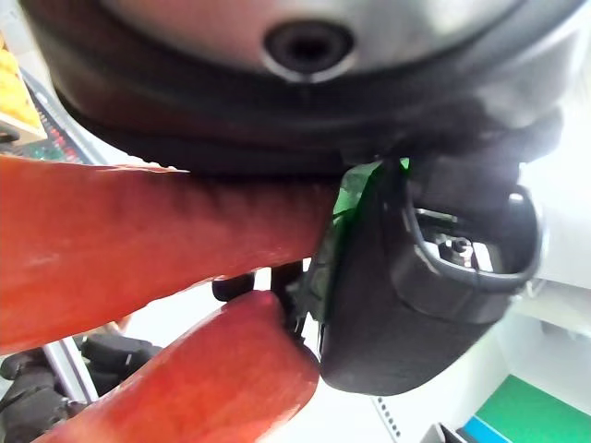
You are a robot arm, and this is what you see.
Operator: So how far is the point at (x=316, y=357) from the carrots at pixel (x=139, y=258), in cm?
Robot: 6.1 cm
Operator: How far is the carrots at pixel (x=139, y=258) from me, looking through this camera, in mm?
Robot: 56 mm
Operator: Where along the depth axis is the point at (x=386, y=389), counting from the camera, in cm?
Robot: 8.3 cm
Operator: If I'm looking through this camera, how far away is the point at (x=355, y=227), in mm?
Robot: 65 mm
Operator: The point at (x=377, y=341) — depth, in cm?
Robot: 6.9 cm
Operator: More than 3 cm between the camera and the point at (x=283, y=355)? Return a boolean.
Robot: true
